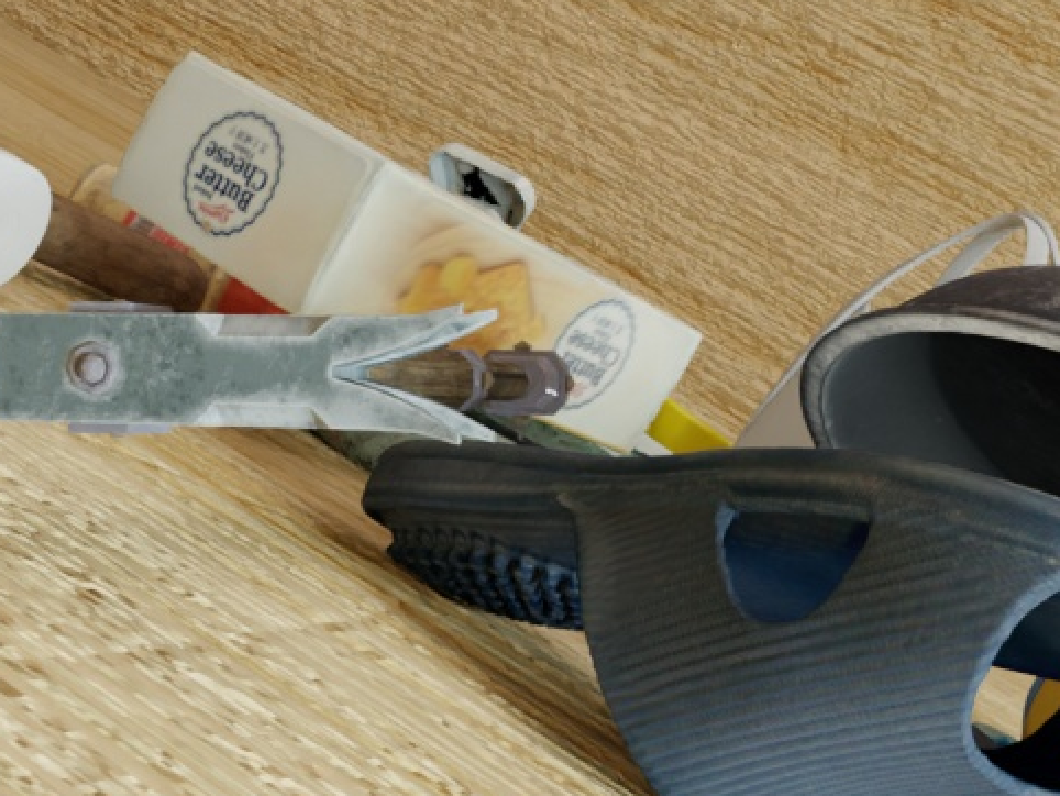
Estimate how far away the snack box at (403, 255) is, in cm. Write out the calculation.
Edges: (138, 132), (689, 366)
Physical span ~ 21.1 cm
Span in the image = sqrt((689 - 138)**2 + (366 - 132)**2) = 599 px
Focal length ~ 2020 px
Distance = focal length * physical span / span in the image = 2020 * 21.1 / 599 = 71.2 cm
